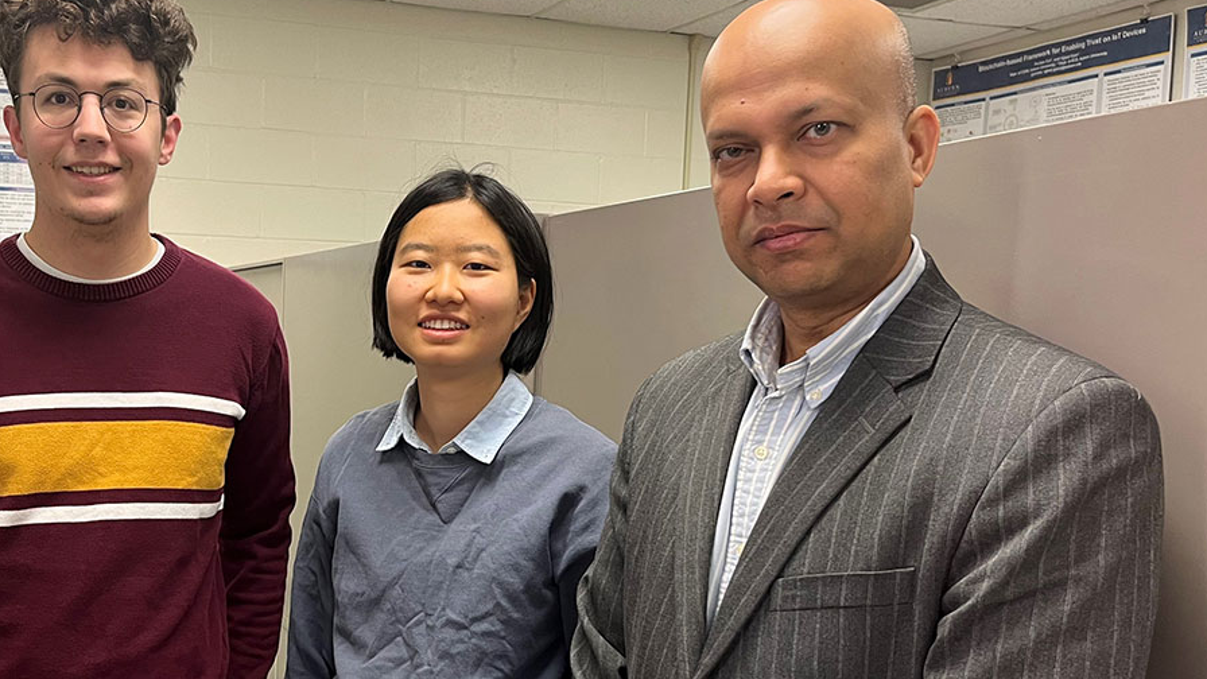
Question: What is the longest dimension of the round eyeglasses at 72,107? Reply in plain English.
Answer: around 0.15 metres

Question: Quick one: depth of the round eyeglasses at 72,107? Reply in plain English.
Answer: Close to 1.55 metres.

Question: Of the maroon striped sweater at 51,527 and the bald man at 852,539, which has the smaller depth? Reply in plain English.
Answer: The bald man, it seems.

